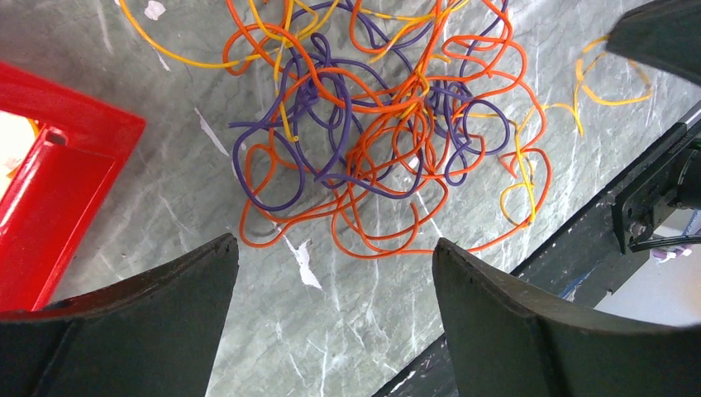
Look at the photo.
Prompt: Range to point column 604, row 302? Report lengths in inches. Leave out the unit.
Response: 14

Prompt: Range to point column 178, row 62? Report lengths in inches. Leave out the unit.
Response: 6

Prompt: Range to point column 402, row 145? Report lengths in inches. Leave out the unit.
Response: 8

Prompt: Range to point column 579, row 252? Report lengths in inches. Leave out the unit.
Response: 13

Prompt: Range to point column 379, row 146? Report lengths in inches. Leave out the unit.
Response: 8

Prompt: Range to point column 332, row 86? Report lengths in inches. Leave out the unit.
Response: 7

